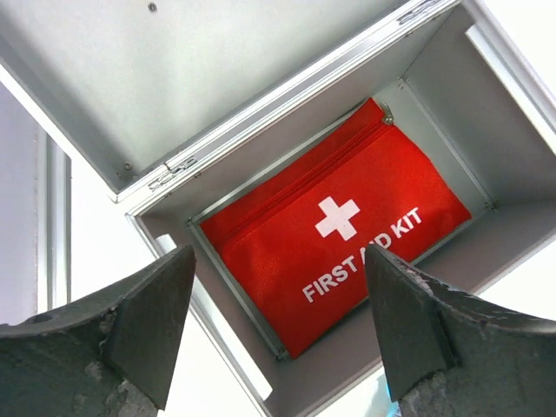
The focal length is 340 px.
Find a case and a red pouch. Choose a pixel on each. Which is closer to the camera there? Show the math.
Case: pixel (186, 103), depth ≈ 20.9 cm
Red pouch: pixel (292, 239), depth ≈ 27.6 cm
Depths: 20.9 < 27.6
Answer: case
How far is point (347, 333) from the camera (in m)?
0.260
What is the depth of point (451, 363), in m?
0.073
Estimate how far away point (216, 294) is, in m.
0.229
